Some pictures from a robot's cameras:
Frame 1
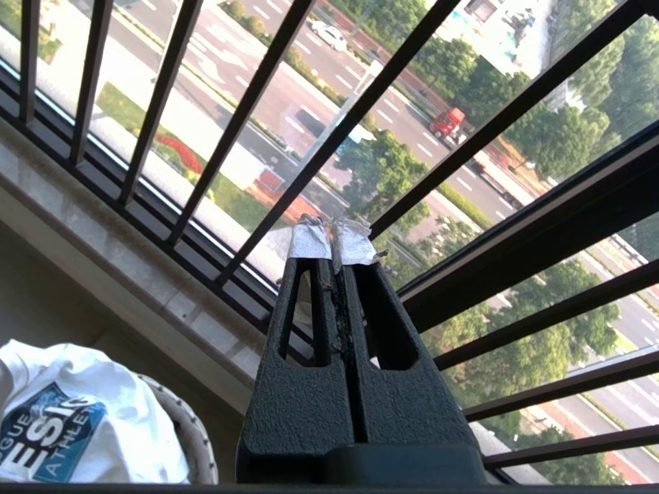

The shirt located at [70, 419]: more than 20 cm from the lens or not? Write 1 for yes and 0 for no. 1
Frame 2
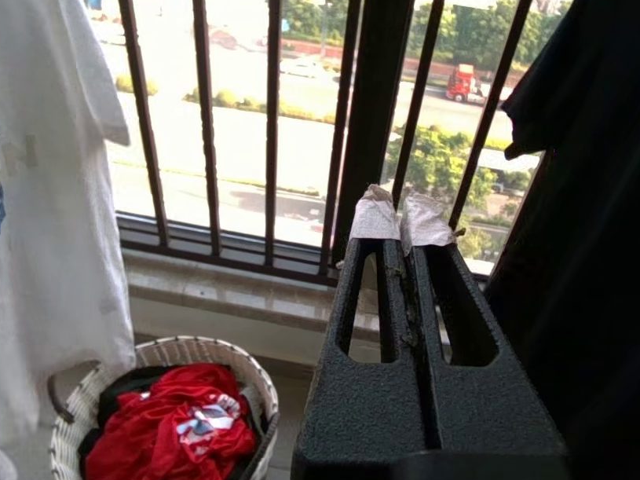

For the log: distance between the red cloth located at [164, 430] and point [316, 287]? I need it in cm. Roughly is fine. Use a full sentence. A straight line from the red cloth located at [164, 430] to point [316, 287] would be 62 cm long.
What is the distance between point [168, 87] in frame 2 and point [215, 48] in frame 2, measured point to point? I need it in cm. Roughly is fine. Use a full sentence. The 3D distance between point [168, 87] in frame 2 and point [215, 48] in frame 2 comes to 16 cm.
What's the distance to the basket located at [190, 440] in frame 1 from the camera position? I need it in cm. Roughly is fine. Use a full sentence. The depth of the basket located at [190, 440] in frame 1 is 64 cm.
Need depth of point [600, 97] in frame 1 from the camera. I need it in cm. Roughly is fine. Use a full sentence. The photo places point [600, 97] in frame 1 at a depth of 44 cm.
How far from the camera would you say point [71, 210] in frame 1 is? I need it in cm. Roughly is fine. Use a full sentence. Measured from the camera, point [71, 210] in frame 1 is 73 cm away.
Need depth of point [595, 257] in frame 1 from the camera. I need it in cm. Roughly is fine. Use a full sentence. The depth of point [595, 257] in frame 1 is 54 cm.
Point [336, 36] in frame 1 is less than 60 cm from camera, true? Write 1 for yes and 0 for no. 1
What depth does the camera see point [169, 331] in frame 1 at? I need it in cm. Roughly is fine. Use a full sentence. The camera's distance to point [169, 331] in frame 1 comes out to 78 cm.
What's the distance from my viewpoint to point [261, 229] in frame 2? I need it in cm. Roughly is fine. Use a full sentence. The camera sees point [261, 229] in frame 2 at a depth of 140 cm.
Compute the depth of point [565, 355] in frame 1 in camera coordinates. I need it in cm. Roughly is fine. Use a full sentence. In camera coordinates, point [565, 355] in frame 1 has a depth of 65 cm.
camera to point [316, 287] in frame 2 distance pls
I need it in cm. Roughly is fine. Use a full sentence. The camera sees point [316, 287] in frame 2 at a depth of 137 cm.
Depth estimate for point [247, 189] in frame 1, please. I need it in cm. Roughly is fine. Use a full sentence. Point [247, 189] in frame 1 has a depth from the camera of 65 cm.
